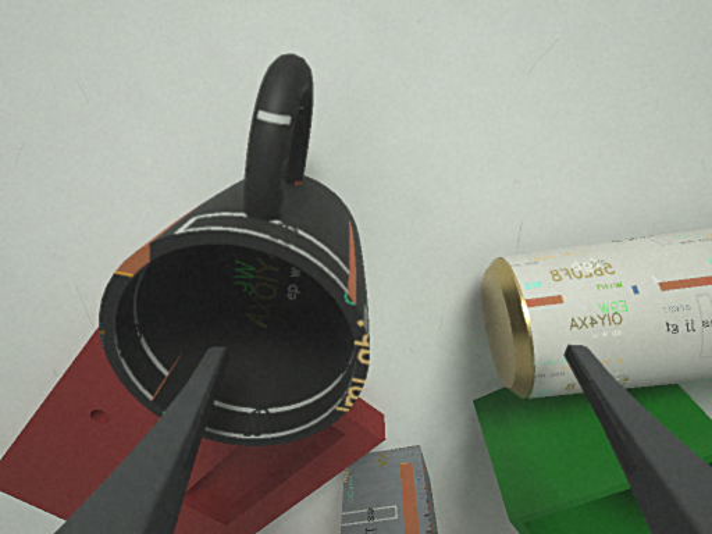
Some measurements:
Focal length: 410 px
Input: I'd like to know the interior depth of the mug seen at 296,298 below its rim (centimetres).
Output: 6.8
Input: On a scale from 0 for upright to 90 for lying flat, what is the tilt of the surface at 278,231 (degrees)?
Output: 1
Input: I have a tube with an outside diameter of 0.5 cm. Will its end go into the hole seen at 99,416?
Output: Yes.
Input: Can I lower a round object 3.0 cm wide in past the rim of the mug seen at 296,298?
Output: Yes.
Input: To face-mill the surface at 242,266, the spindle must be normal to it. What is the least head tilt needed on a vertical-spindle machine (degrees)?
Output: 0
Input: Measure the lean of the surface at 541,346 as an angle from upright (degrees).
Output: 70
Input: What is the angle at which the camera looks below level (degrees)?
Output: 63
